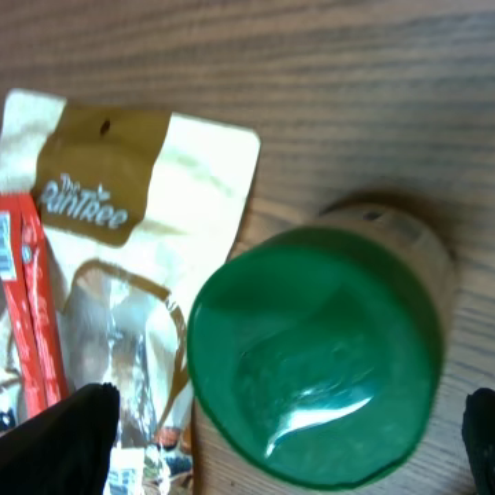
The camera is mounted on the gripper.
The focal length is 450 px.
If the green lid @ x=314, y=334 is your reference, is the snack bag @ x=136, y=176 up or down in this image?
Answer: up
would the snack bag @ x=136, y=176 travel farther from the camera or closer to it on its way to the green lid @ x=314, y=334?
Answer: closer
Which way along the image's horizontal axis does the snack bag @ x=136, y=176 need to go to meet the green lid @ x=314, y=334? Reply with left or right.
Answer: right
